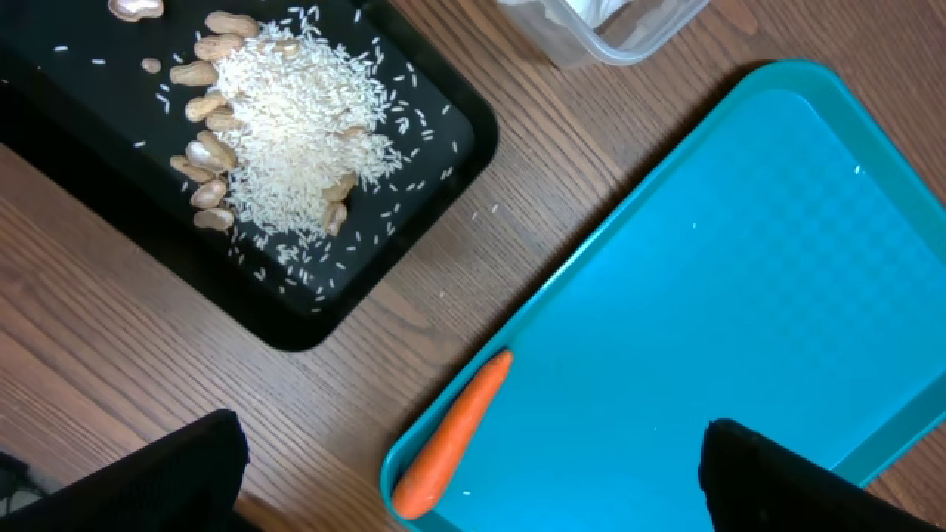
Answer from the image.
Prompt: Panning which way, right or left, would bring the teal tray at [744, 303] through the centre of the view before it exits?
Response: right

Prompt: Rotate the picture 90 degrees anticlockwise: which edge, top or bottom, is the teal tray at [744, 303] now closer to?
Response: top

